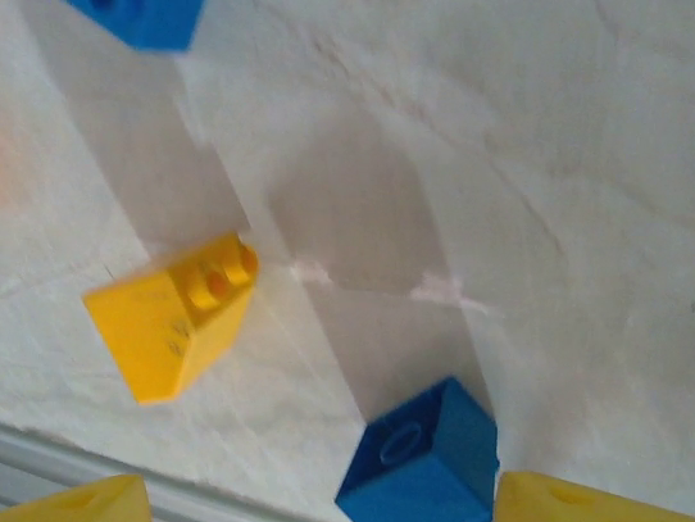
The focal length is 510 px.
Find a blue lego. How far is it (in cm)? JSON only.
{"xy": [421, 468], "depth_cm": 10.8}
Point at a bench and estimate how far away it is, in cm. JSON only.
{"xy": [575, 193], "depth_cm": 10.3}
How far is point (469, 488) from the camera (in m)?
0.107
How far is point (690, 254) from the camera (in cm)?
10.0
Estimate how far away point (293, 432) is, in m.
0.158
